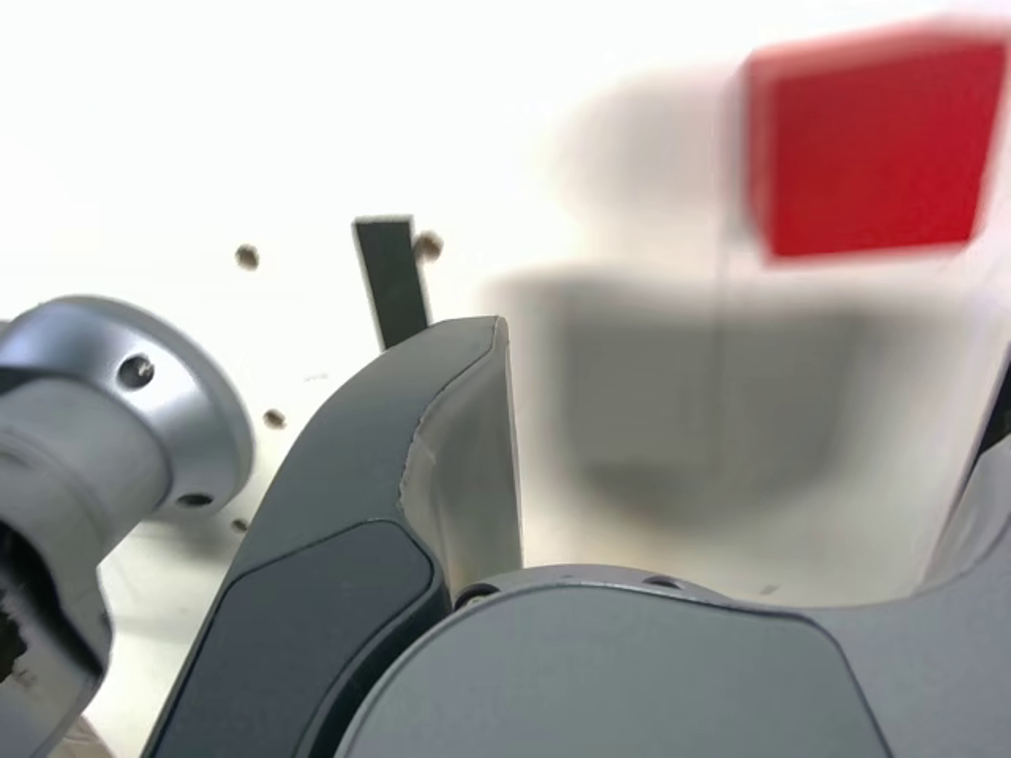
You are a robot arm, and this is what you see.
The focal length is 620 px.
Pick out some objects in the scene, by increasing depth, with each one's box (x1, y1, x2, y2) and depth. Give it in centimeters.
1. red block: [746, 27, 1006, 257], 12.0 cm
2. black strip: [354, 218, 430, 349], 20.6 cm

